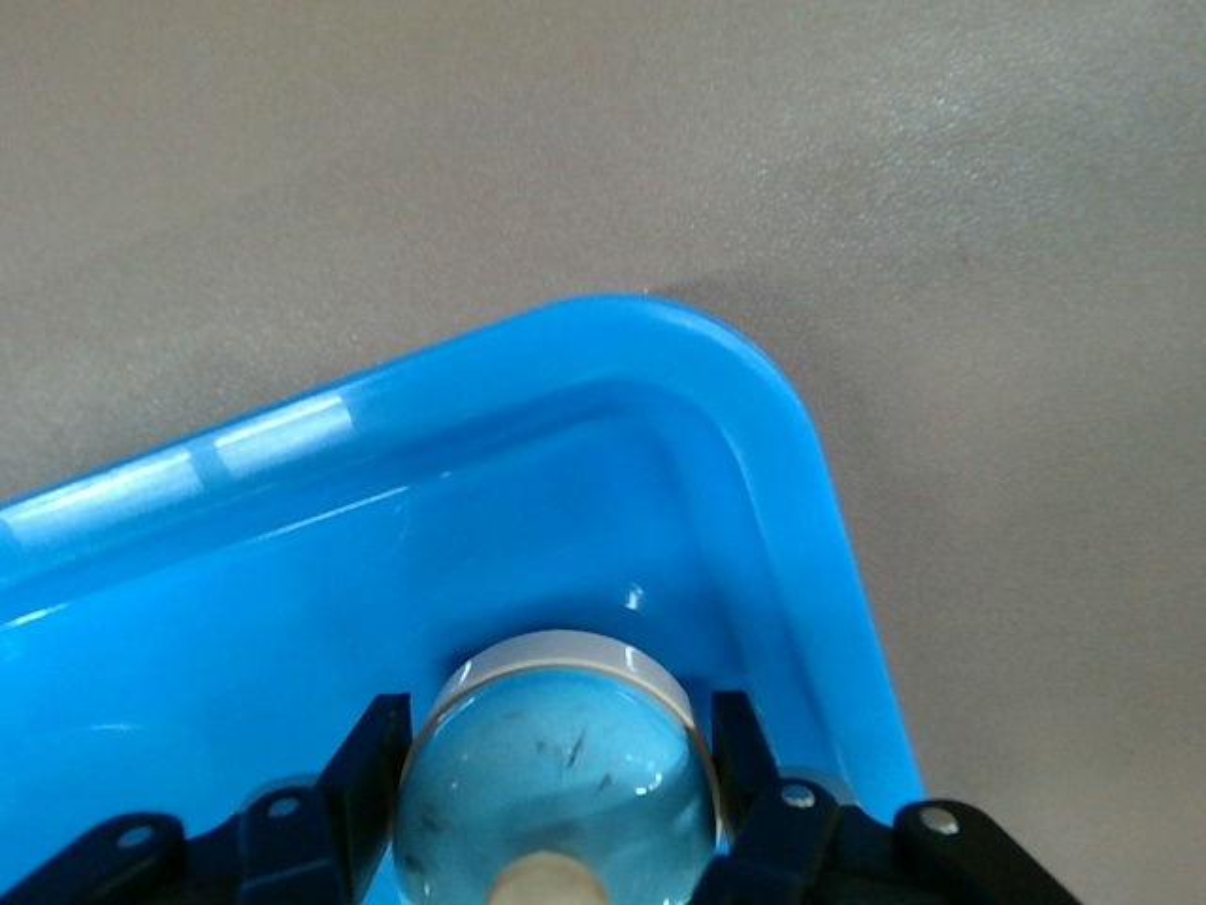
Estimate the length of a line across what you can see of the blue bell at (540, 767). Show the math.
Physical size: about 5.6 cm
Edge pixels: (404, 767), (713, 767)
Size in pixels = 713 - 404 = 309 px
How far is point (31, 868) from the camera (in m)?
0.178
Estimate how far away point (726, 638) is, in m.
0.158
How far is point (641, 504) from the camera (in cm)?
15.3
